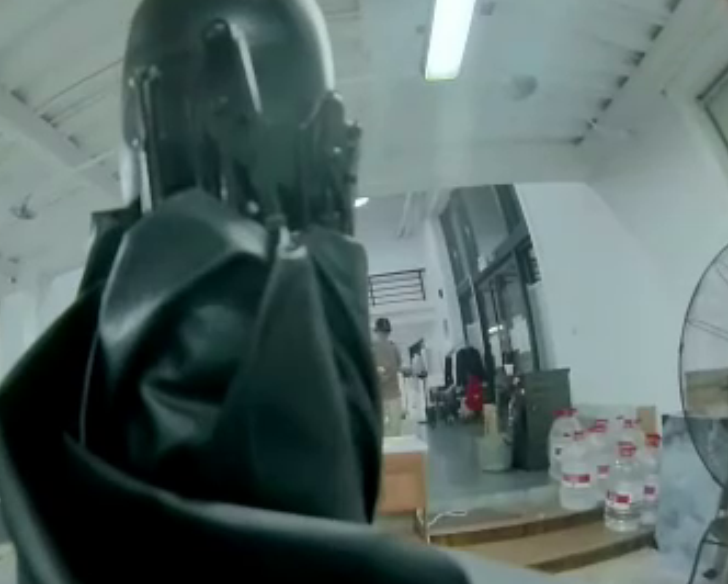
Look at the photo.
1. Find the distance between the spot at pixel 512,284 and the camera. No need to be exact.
Its depth is about 521 cm.
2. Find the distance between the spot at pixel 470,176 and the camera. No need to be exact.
Its depth is about 281 cm.
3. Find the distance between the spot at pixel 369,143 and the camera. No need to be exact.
Its depth is about 258 cm.
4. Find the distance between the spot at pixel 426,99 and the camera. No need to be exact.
Its depth is about 228 cm.
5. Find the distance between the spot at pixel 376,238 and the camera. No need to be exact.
Its depth is about 792 cm.
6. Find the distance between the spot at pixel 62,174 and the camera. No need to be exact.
Its depth is about 177 cm.
